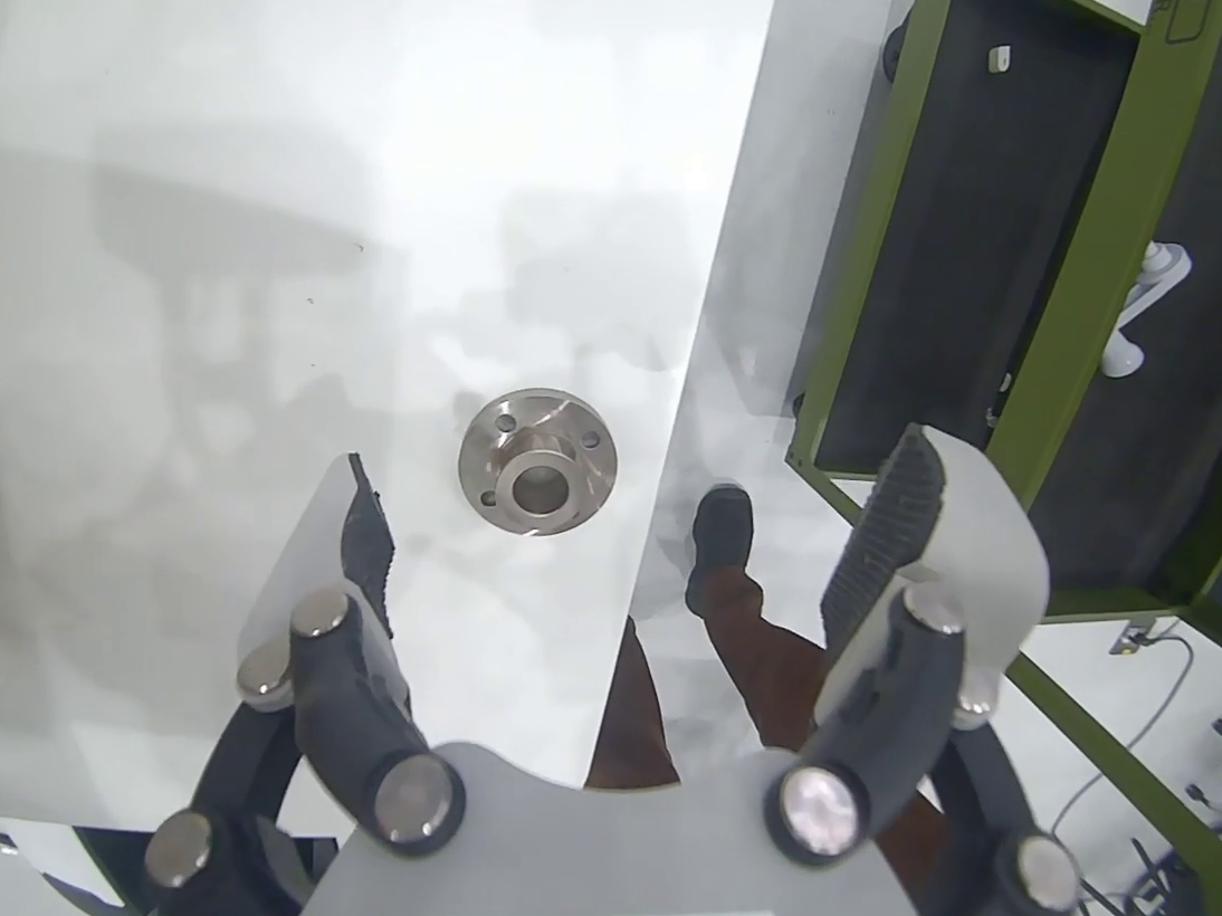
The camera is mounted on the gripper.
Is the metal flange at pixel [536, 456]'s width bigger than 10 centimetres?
No.
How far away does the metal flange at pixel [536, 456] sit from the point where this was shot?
Approx. 17.4 centimetres.
